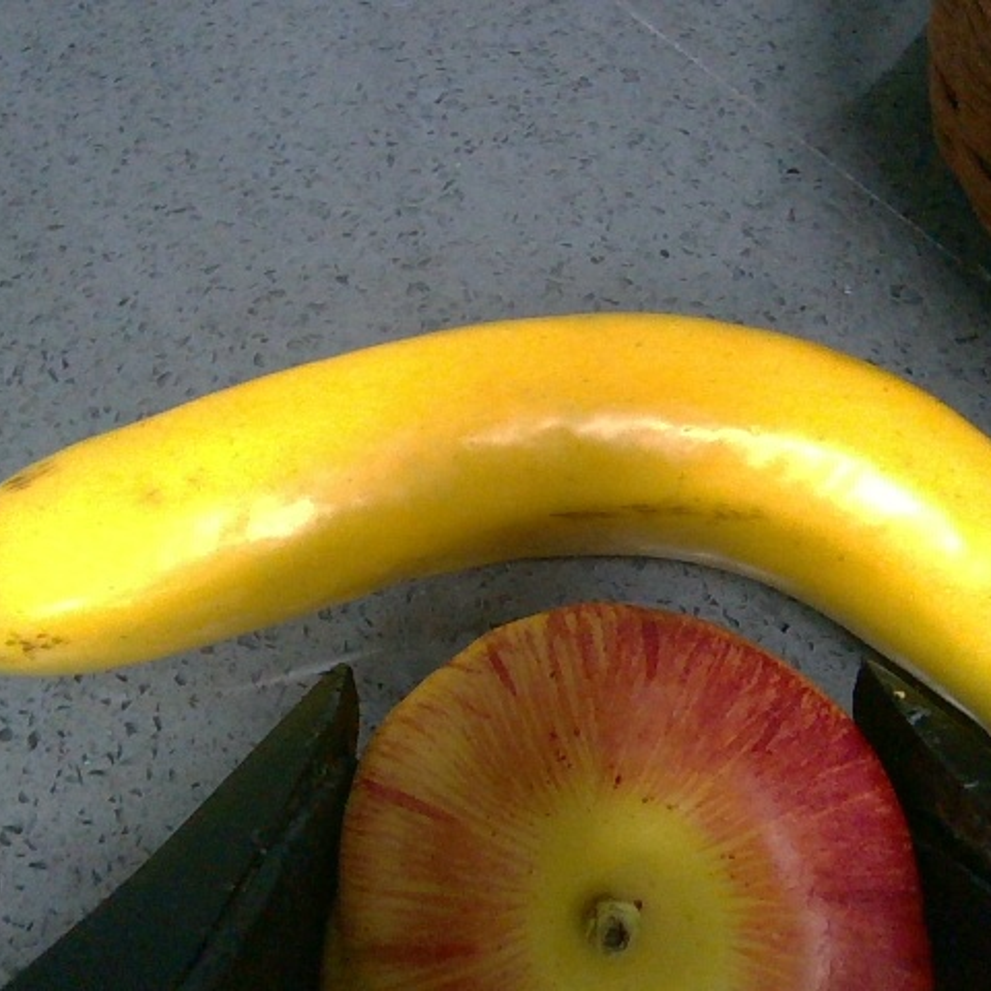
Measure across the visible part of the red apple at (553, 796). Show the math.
True span ~ 5.2 cm
Edge pixels: (352, 796), (894, 796)
Apparent span = 894 - 352 = 542 px
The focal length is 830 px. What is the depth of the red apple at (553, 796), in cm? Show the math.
Distance = focal length * true span / apparent span = 830 * 5.2 / 542 = 8.0 cm
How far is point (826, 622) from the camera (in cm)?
14.8
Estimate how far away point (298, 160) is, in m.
0.20
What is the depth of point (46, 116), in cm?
20.1
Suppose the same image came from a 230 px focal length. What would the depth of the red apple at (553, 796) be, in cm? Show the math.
Distance = focal length * true span / apparent span = 230 * 5.2 / 542 = 2.2 cm
